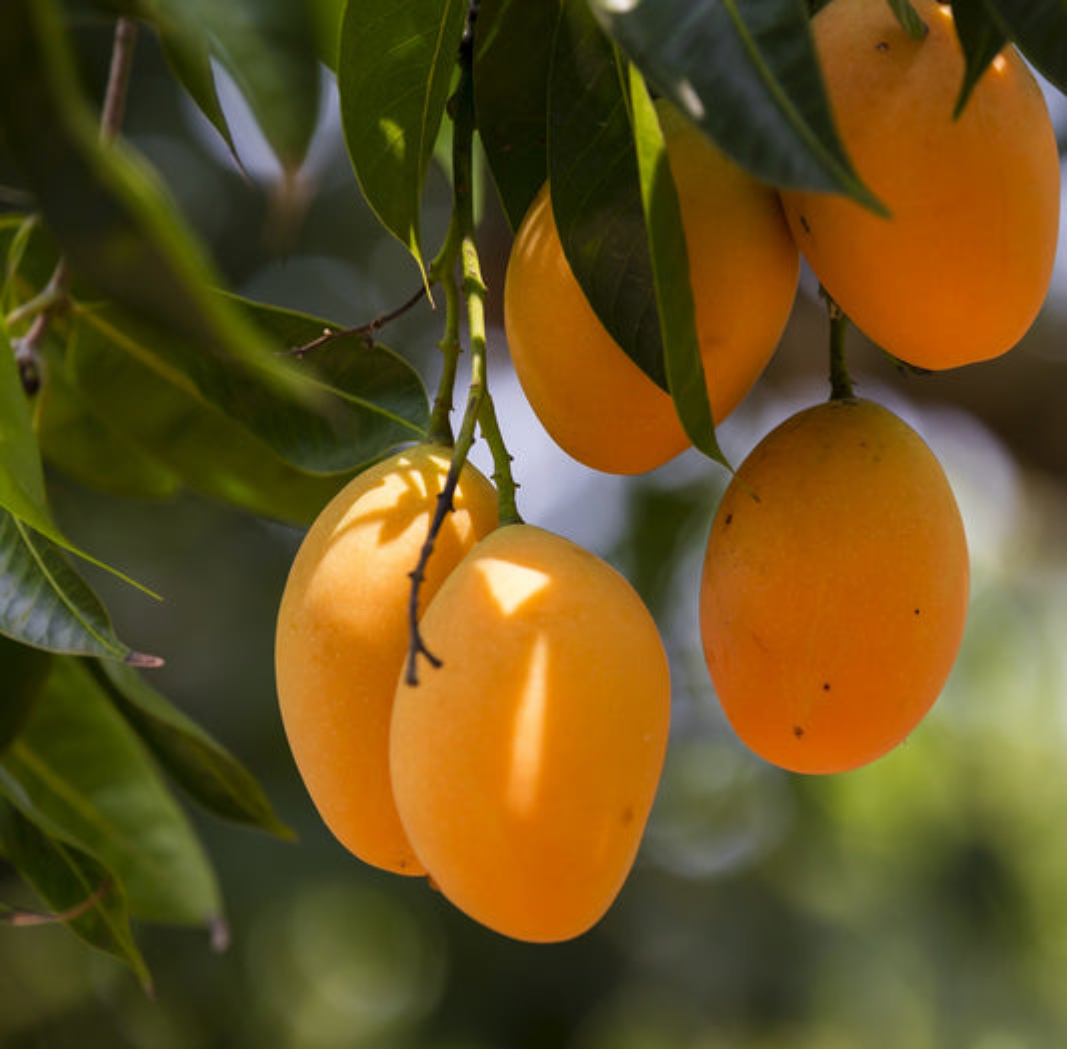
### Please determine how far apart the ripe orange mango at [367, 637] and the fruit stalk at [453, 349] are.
They're about 0.06m apart.

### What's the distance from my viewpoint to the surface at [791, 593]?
Approximately 0.33m.

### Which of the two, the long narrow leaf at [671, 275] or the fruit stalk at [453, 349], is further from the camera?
Looks like the fruit stalk.

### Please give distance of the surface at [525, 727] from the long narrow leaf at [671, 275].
0.07m or so.

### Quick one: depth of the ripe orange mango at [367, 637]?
0.31m or so.

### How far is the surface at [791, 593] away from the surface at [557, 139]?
Roughly 0.08m in a straight line.

